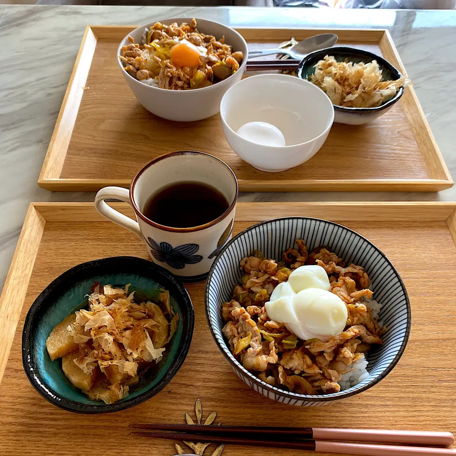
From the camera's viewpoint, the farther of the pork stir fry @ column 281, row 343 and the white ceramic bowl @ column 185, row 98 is the white ceramic bowl.
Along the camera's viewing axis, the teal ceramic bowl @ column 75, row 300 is 49.0 centimetres out.
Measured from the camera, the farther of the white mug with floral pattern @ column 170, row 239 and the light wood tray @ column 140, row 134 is the light wood tray.
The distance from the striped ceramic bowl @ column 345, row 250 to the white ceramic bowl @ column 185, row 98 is 23.2 centimetres.
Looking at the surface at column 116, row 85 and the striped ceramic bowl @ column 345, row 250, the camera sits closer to the striped ceramic bowl @ column 345, row 250.
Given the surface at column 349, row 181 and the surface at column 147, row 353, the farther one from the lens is the surface at column 349, row 181.
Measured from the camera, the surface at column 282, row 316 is 46.0 centimetres away.
